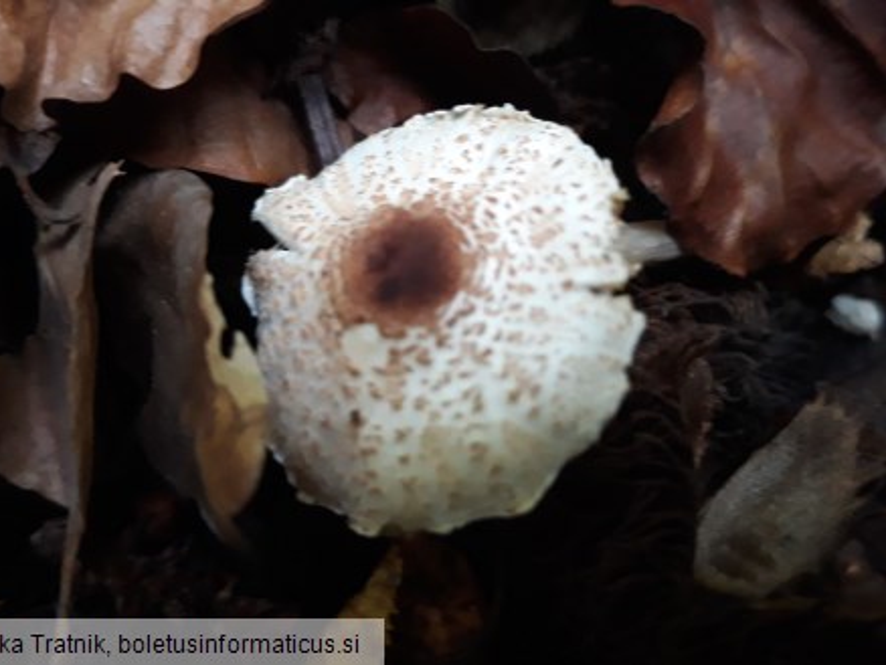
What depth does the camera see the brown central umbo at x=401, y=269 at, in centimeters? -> Approximately 18.6 cm
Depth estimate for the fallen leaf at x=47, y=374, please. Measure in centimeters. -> Approximately 19.2 cm
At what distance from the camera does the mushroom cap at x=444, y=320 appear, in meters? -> Approximately 0.183 m
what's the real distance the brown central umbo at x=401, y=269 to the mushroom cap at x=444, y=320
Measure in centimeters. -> Approximately 0.7 cm
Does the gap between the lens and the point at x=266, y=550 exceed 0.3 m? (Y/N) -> N
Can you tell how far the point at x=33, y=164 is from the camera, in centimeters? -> Approximately 19.7 cm
